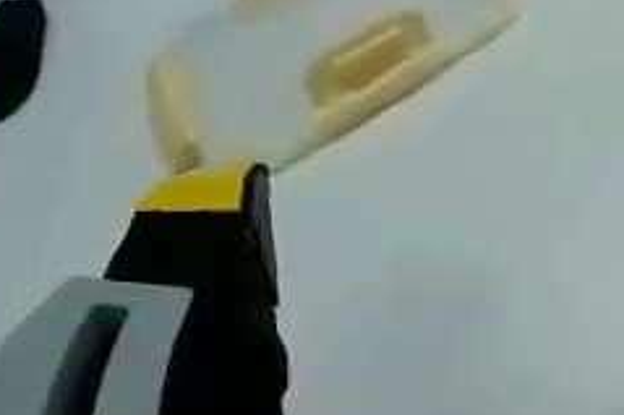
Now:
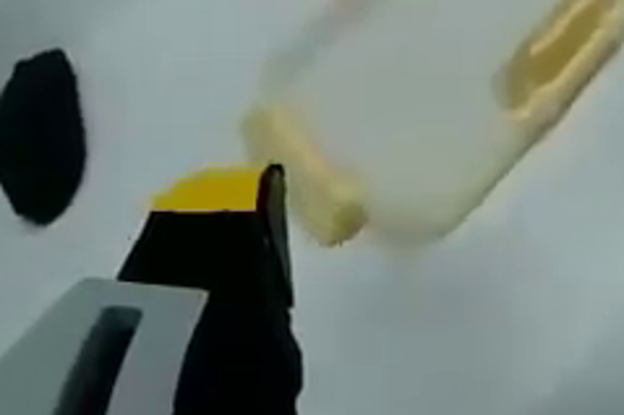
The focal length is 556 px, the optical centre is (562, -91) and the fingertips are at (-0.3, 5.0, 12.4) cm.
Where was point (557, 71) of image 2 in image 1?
[363, 85]
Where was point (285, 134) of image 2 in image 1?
[166, 90]
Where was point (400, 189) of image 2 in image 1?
[231, 146]
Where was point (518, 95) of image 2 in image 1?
[322, 95]
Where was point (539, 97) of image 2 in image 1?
[342, 102]
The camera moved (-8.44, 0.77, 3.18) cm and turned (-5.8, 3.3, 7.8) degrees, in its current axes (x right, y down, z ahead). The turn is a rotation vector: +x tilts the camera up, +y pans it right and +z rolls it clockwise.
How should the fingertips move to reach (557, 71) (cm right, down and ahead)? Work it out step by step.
Match in image 1: (363, 85)
Lens distortion: too large to triangulate
Depth ≈ 18.1 cm
Right of the camera ≈ -0.2 cm
Down from the camera ≈ 5.5 cm
Offset = (right, down, depth) − fingertips = (-0.2, 5.5, 18.1) − (-0.3, 5.0, 12.4) = (0.1, 0.5, 5.7) cm
Is that point where the fingertips would close? no
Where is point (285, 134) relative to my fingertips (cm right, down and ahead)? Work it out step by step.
Match in image 1: (166, 90)
Lens distortion: too large to triangulate
Depth ≈ 17.4 cm
Right of the camera ≈ -10.2 cm
Down from the camera ≈ 8.3 cm
Offset = (right, down, depth) − fingertips = (-10.2, 8.3, 17.4) − (-0.3, 5.0, 12.4) = (-9.9, 3.3, 5.0) cm
Is that point where the fingertips would close? no
